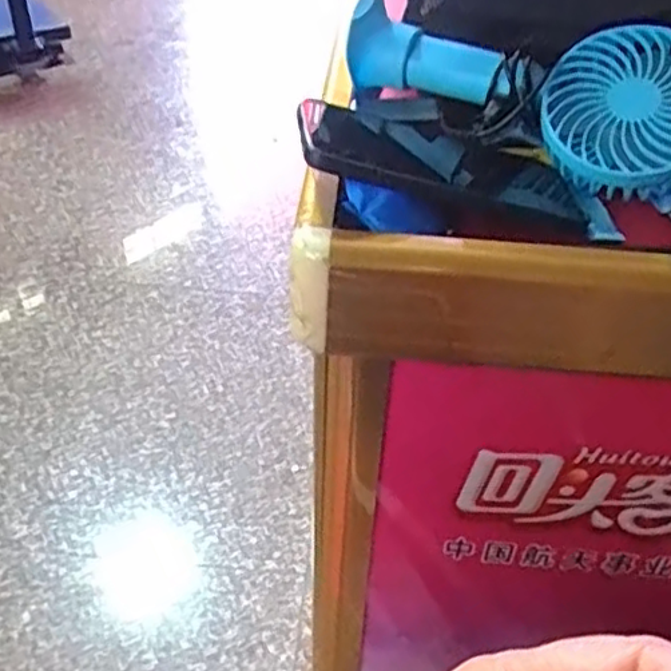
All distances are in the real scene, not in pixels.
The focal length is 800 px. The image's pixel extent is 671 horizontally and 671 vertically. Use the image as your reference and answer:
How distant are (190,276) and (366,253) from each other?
1105 millimetres

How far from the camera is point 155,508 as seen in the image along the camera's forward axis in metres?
1.102

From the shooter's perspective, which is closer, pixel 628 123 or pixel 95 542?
pixel 628 123

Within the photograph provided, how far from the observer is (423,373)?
0.446 metres

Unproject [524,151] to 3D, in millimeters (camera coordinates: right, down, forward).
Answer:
(119, -115, 506)

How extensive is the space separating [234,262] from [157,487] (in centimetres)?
50.4

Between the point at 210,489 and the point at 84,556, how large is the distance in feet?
0.617

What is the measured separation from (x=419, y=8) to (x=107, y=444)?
794 mm

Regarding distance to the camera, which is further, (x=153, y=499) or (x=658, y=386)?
(x=153, y=499)

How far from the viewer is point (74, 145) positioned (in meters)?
1.684

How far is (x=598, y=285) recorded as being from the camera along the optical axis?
1.279ft

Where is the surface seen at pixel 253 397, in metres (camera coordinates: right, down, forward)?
(-0.129, 0.098, 1.254)

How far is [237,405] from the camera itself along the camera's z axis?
124.6 cm

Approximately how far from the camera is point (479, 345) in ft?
1.360

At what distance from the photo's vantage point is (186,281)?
1441 millimetres

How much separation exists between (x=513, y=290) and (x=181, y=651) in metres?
0.740

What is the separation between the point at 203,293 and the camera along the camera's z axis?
1427mm

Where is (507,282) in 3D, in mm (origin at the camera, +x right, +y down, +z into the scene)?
(84, -26, 388)

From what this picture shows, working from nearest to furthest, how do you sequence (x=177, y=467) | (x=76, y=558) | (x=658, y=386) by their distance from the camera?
(x=658, y=386)
(x=76, y=558)
(x=177, y=467)

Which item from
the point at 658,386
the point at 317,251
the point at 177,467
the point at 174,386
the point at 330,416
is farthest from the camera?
the point at 174,386

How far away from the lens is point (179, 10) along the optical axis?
2370mm

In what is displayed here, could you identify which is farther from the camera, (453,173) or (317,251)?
(453,173)

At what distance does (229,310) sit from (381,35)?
3.067 feet
